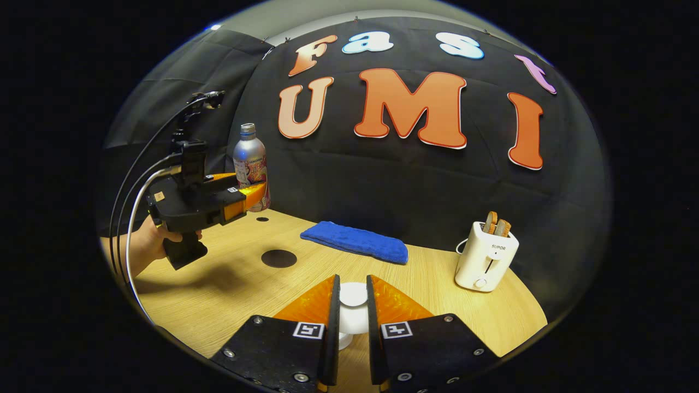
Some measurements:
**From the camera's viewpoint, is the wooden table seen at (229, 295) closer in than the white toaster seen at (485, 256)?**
Yes

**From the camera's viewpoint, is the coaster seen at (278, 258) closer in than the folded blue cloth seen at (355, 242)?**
Yes

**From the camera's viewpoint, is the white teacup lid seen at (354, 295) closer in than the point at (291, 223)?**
Yes

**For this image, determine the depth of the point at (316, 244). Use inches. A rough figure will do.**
Approx. 21 inches

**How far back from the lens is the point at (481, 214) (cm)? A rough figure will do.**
Approx. 42 centimetres

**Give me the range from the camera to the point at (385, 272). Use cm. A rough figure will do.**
Approx. 40 centimetres

